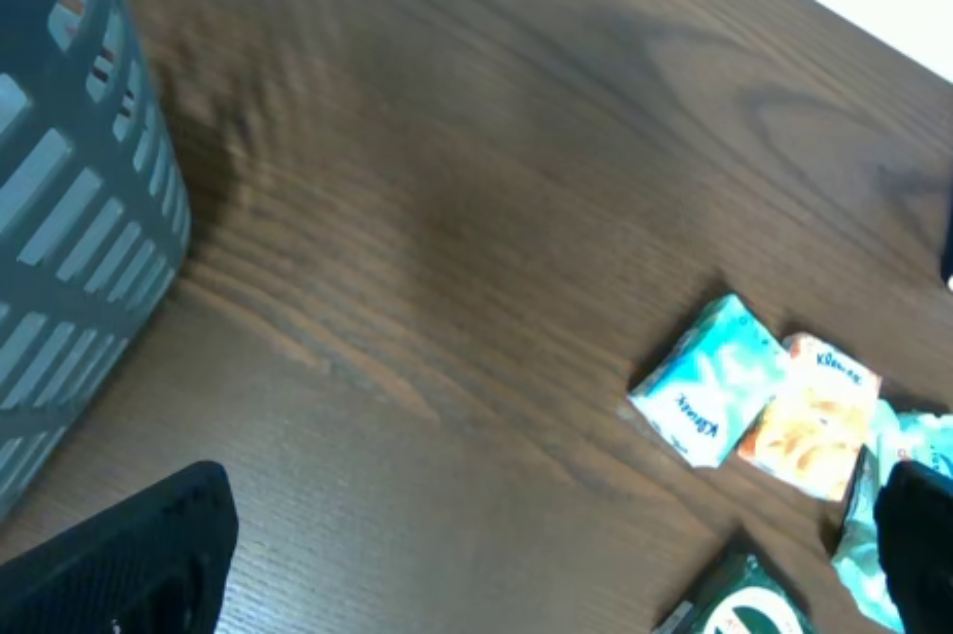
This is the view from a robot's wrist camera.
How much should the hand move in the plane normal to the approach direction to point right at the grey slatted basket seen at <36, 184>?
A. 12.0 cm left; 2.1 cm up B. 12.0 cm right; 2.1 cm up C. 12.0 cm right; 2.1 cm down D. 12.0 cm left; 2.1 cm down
A
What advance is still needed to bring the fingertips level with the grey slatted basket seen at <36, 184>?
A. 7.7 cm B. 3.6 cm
A
